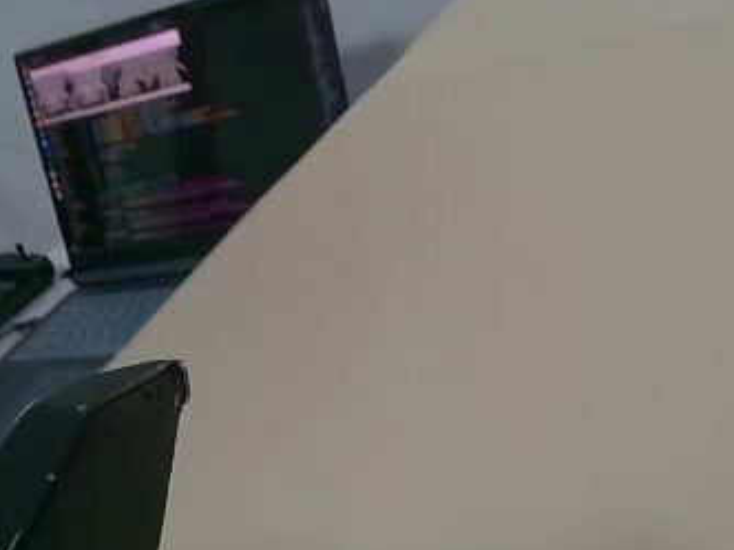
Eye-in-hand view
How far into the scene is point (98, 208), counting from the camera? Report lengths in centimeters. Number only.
88
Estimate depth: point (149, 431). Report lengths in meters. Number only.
0.09
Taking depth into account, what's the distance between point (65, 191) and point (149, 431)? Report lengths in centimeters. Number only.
85
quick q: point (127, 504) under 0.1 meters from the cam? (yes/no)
yes
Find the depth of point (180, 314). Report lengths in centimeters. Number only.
35
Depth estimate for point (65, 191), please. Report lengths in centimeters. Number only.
89
